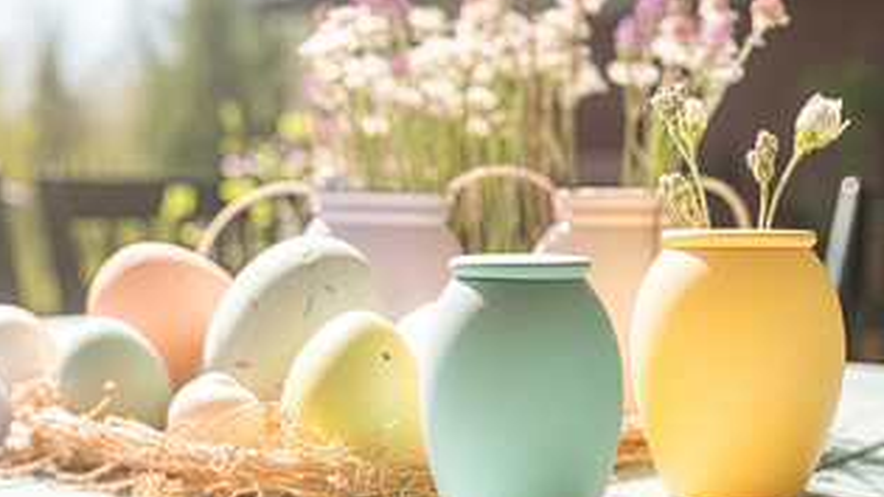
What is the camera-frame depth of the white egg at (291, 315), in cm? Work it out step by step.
Edge pixels: (203, 372), (357, 249)
Real size parallel to the image plane ≈ 15.7 cm
Size in the image = √((357 - 203)² + (372 - 249)²) = 197 px
Focal length ≈ 1120 px
Distance = focal length · real size / size in the image = 1120 · 15.7 / 197 = 89.3 cm
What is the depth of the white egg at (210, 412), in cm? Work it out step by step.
Edge pixels: (167, 419), (265, 419)
Real size parallel to the image plane ≈ 6.9 cm
Size in the image = 265 - 167 = 98 px
Distance = focal length · real size / size in the image = 1120 · 6.9 / 98 = 78.9 cm
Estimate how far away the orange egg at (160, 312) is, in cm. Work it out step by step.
Edge pixels: (91, 281), (200, 372)
Real size parallel to the image plane ≈ 13.1 cm
Size in the image = √((200 - 91)² + (372 - 281)²) = 142 px
Distance = focal length · real size / size in the image = 1120 · 13.1 / 142 = 103.3 cm
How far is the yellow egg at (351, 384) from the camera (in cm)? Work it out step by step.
Edge pixels: (359, 311), (359, 453)
Real size parallel to the image plane ≈ 9.3 cm
Size in the image = 453 - 311 = 142 px
Distance = focal length · real size / size in the image = 1120 · 9.3 / 142 = 73.4 cm
